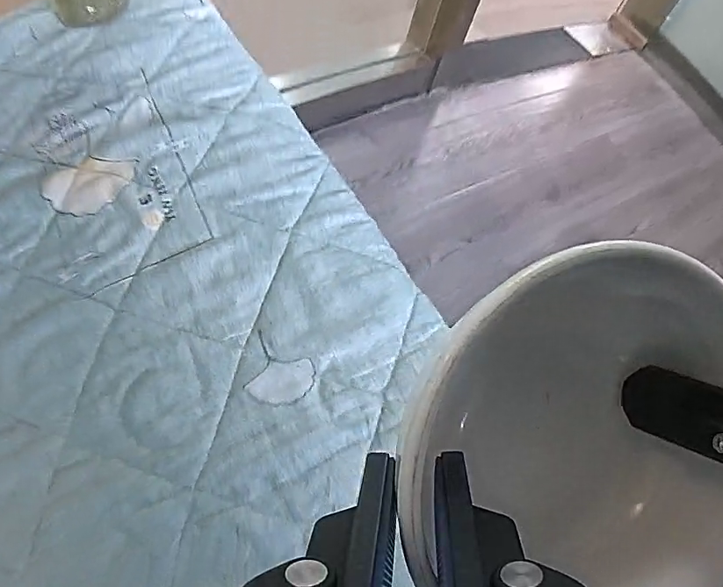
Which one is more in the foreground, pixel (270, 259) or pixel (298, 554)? From the camera's viewpoint, the closer of pixel (270, 259) and pixel (298, 554) is pixel (298, 554).
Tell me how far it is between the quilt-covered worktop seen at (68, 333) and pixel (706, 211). Straight-line distance, the quilt-covered worktop seen at (68, 333) to pixel (706, 211): 57.7 inches.
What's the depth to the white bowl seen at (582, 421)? Seen from the camera, the white bowl seen at (582, 421) lies at a depth of 5.2 inches.
